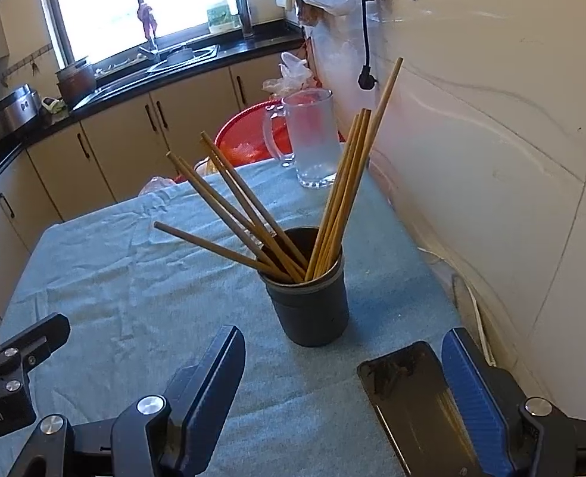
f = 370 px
Relative to the camera, the spot at (551, 377) sits at a depth of 363 millimeters.
For the spot at (273, 65) versus the spot at (211, 291), closer to the camera is the spot at (211, 291).
The estimated depth of the spot at (312, 467) from the camera is 273 millimeters.
Ranking the spot at (445, 55) and the spot at (267, 468) by depth, the farther comes out as the spot at (445, 55).
The camera sees the spot at (489, 394) at a depth of 82 millimeters.
The straight-line distance between the spot at (273, 65) and the spot at (312, 467) is 1500 millimeters.
